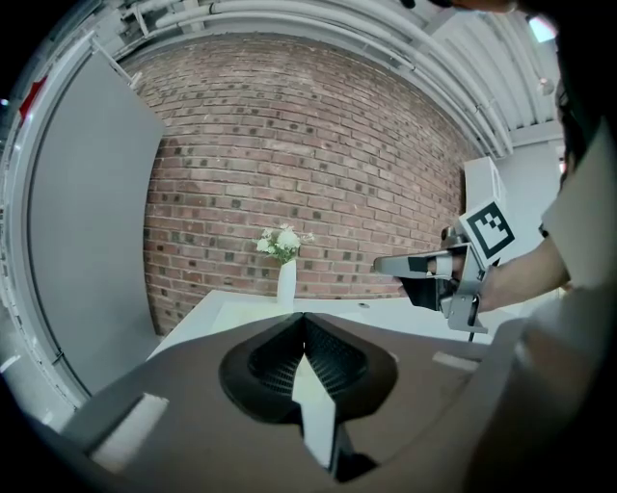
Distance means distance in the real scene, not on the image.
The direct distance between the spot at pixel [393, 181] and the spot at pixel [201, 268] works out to 112.8 centimetres.
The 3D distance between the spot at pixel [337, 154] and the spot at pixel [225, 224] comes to 64.0 centimetres.
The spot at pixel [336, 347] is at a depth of 7.1 centimetres.
